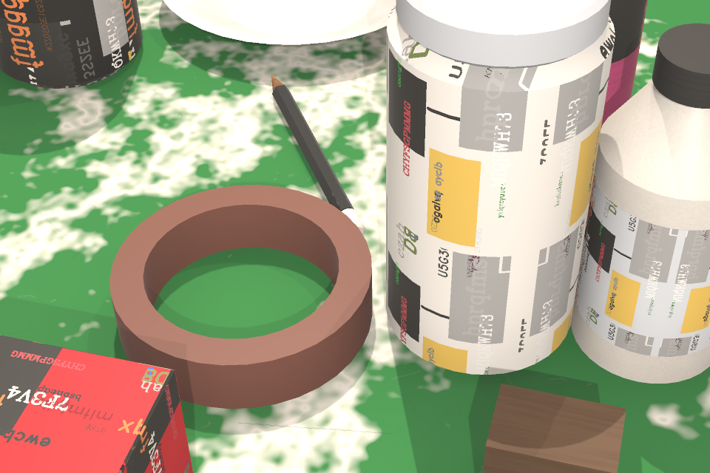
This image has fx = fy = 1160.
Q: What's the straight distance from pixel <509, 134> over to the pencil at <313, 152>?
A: 18.5 centimeters.
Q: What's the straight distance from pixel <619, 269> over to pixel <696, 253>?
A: 2.8 centimeters.
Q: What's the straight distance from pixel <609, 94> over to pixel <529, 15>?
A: 10.9 centimeters.
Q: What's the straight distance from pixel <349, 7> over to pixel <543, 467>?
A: 33.8 centimeters.
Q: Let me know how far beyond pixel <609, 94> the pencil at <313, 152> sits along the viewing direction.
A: 9.1 centimeters.
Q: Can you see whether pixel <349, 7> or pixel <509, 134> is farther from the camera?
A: Pixel <349, 7>.
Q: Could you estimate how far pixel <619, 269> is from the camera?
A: 40.9 centimeters.
